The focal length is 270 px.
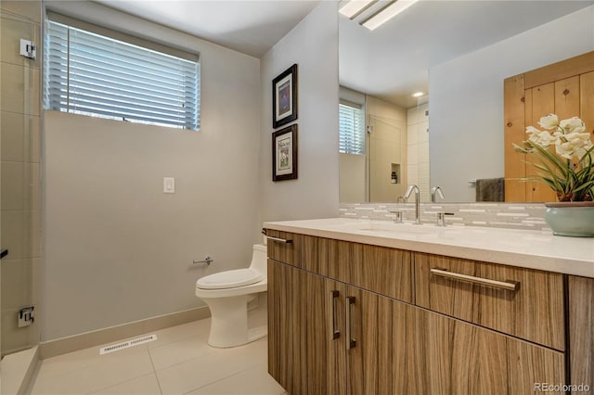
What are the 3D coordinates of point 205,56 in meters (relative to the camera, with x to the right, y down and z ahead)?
(-0.78, -1.20, 2.31)

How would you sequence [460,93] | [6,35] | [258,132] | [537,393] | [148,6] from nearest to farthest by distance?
[537,393] → [460,93] → [6,35] → [148,6] → [258,132]

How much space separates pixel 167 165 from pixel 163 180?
12cm

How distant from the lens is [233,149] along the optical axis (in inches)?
96.3

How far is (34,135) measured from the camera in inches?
65.5

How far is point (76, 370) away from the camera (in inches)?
62.1

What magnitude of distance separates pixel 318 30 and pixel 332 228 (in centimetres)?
154

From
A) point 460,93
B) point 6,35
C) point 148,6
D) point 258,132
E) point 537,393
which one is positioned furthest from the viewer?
point 258,132

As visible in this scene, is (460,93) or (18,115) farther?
(18,115)

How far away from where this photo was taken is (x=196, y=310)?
223cm

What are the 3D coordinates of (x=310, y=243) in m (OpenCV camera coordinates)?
(0.06, 0.19, 1.13)

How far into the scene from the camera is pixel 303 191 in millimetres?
2088

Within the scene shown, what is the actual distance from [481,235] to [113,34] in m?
2.56

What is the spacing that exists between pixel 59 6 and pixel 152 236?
163 cm

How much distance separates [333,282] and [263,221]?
161 centimetres

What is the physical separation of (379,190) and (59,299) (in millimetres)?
2139

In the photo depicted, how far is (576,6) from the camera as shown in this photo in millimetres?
960

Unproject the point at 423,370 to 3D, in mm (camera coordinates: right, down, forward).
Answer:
(346, 473, 743)

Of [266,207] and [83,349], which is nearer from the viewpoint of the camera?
[83,349]

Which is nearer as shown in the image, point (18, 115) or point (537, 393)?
point (537, 393)

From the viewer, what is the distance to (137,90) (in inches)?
81.4

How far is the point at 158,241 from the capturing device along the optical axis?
2.09 m

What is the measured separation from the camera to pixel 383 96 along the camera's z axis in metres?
1.60
